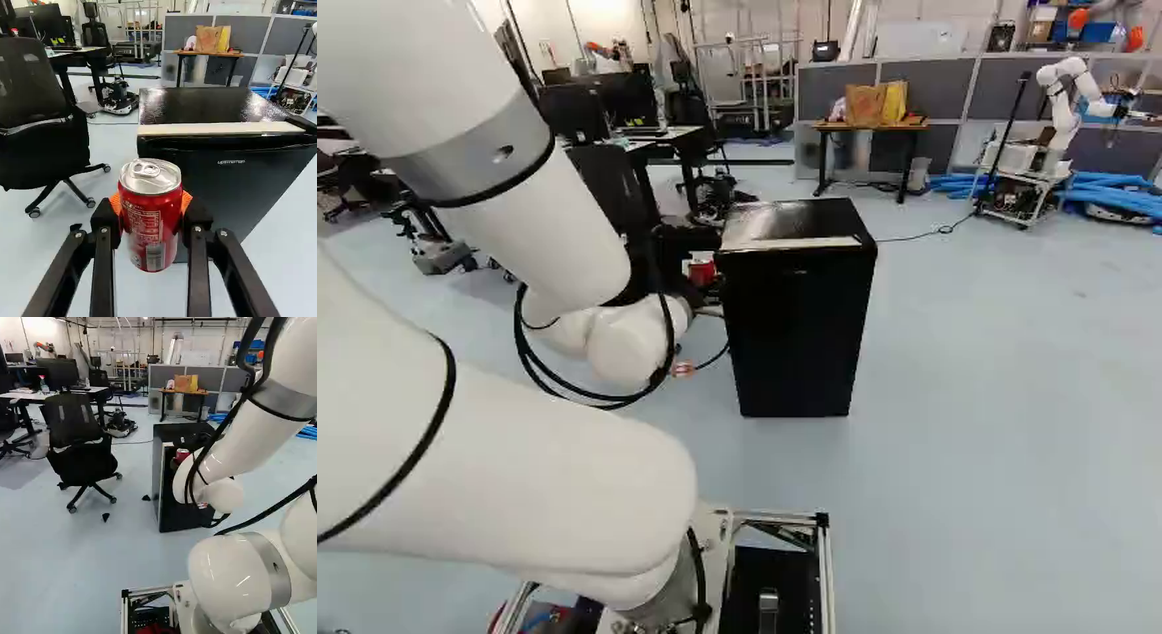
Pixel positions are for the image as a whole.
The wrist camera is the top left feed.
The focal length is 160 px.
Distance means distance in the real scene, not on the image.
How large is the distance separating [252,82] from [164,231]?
3713mm

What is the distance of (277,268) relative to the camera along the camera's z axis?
33.89 inches

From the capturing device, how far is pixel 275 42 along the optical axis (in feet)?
8.62

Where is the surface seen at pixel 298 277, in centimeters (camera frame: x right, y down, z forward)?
(75.2, 63.8, 82.8)

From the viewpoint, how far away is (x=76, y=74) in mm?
4355

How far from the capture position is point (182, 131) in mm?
393

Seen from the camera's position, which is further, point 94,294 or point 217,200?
point 217,200

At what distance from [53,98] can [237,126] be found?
0.92 meters

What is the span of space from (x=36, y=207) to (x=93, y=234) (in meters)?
1.24

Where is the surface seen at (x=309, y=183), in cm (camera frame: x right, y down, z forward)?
(131.1, 22.2, 139.9)

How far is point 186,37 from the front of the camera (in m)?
2.87

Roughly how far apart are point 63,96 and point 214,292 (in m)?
1.31

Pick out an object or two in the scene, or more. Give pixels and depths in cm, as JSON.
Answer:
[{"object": "fridge", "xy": [211, 191], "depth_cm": 48.4}, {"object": "barcode", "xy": [156, 256], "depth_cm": 14.3}, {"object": "upright red can", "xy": [150, 221], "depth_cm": 12.3}]

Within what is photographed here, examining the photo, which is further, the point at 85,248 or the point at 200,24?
the point at 200,24

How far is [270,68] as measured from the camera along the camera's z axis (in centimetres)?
287.0

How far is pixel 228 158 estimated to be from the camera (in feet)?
1.31

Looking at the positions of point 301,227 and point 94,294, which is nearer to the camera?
point 94,294

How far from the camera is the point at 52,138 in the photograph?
0.91 metres
